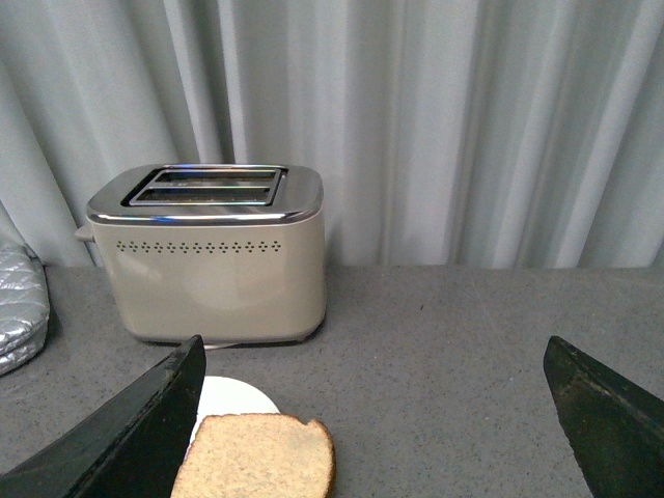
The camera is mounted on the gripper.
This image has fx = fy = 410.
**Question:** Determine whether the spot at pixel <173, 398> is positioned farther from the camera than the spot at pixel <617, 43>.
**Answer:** no

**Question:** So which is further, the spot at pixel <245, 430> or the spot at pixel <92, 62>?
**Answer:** spot at pixel <92, 62>

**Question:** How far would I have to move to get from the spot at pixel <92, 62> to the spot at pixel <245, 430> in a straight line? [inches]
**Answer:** 18.8

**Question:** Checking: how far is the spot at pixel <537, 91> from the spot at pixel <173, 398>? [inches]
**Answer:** 23.3

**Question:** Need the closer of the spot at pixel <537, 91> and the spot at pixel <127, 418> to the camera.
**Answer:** spot at pixel <127, 418>

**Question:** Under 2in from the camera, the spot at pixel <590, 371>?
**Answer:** no

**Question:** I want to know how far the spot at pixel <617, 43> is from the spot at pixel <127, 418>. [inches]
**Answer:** 26.3

